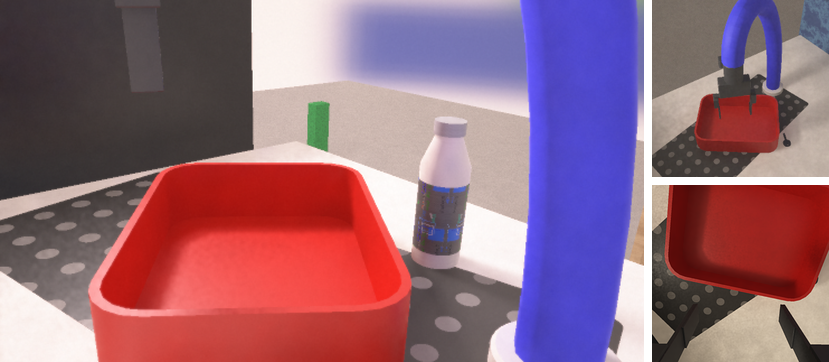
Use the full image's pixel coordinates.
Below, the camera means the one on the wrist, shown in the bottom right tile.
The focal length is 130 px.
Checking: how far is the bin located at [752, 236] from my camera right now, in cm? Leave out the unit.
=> 30.0
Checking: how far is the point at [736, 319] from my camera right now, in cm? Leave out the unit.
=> 36.1
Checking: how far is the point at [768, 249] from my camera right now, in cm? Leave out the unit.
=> 30.7
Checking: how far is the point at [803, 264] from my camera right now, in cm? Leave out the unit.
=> 30.8
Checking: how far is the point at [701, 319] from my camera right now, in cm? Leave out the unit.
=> 36.1
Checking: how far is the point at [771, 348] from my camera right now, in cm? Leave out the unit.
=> 38.7
